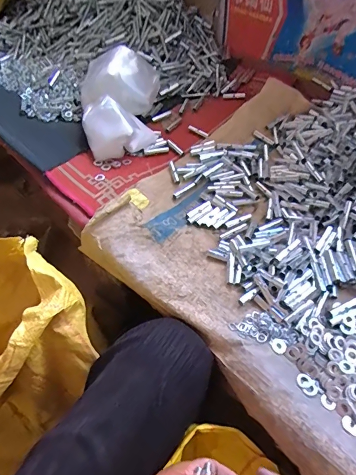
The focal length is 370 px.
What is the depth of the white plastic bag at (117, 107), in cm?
64.9
